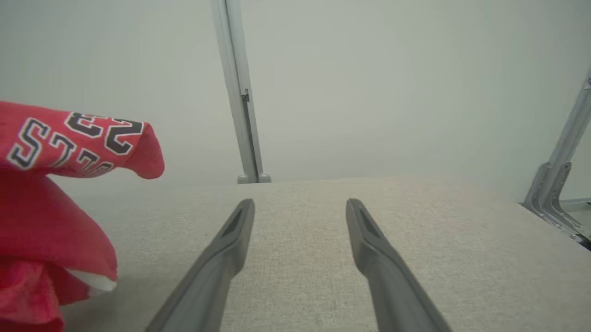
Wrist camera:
Estimate how far from the lens point (333, 308) is. Give it in m. Round it.
=> 0.19
Along the viewing direction, how far away is point (473, 201), in m? Round it.
=> 0.34
What is the direct line distance between point (137, 67) and point (75, 46), in m? Round it.
=> 0.17
Could you check if point (75, 46) is closer to the camera than 1 meter? Write 1 for yes and 0 for no.
=> 1
